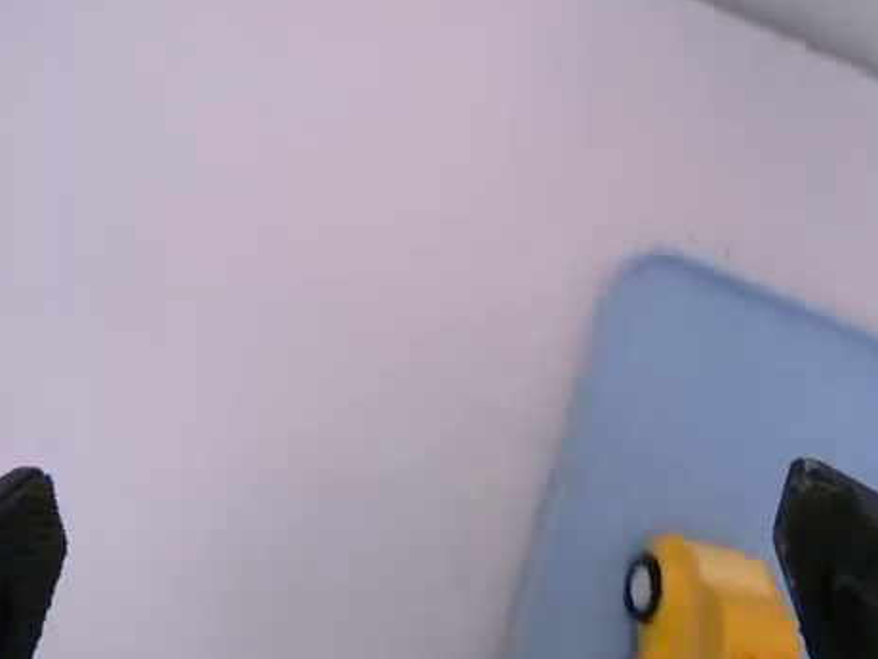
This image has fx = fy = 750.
Q1. Robot, how far up or down in your own frame do you need to shift to line up with the car? Answer in inches.
A1. down: 7.4in

Q2. Horizontal and vertical move so the jaws point at the black wheel located at (x=644, y=578)? Answer in inches.
A2. right: 4.0in; down: 8.1in

Q3. Is the car beyond where the jaws end up after a 2in advance along their pointing direction? (Y/N)
A3. Y

Q4. Tell me if the car is further right than the fingers. (Y/N)
A4. Y

Q5. Advance the TCP 3in along its approach direction: would it remain short of the black wheel located at (x=644, y=578)? (Y/N)
A5. Y

